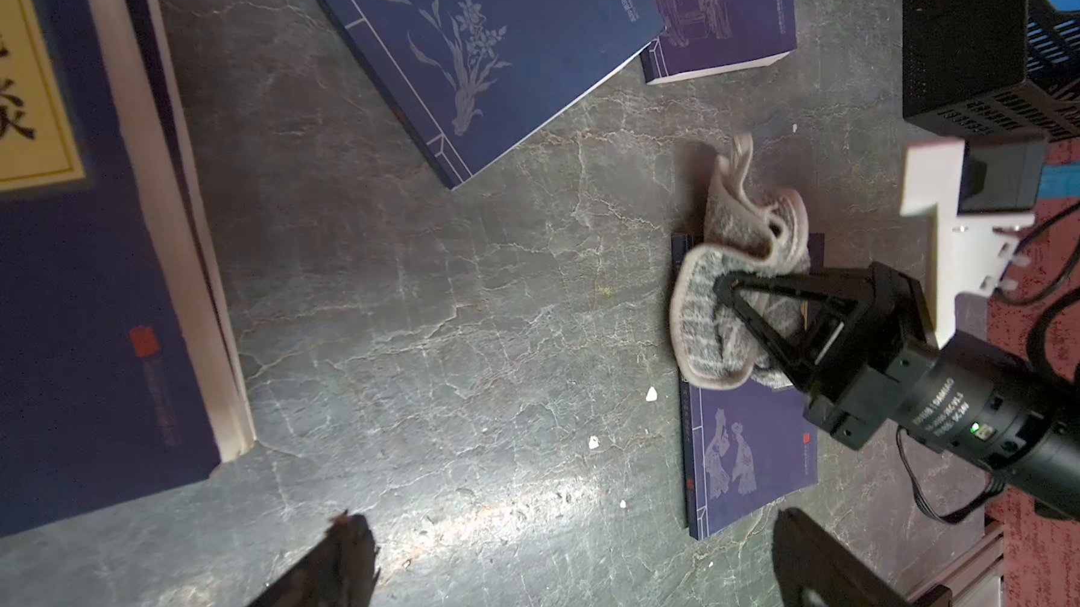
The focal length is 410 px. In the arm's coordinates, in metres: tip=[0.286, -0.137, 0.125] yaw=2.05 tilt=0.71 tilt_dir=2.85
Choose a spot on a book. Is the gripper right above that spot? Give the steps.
Book: pixel (748, 462)
Going straight down, the gripper lands at: (451, 419)
Gap right in the image ≈ 0.204 m
Gap up in the image ≈ -0.053 m
Image right, in the arm's axes = (cos(yaw), sin(yaw)) = (cos(2.05), sin(2.05)) = (-0.461, 0.887)
Image up, in the arm's axes = (-sin(yaw), cos(yaw)) = (-0.887, -0.461)
Move = gap right * image right + gap up * image up = 0.204 * (-0.461, 0.887) + (-0.053) * (-0.887, -0.461) = (-0.047, 0.205) m
Goal = tip + move = (0.286, -0.137) + (-0.047, 0.205) = (0.239, 0.068) m
Distance to move = sqrt((-0.047)^2 + 0.205^2) = 0.210 m
Lined up (within 0.02 m)? 0.210 >= 0.02, so no
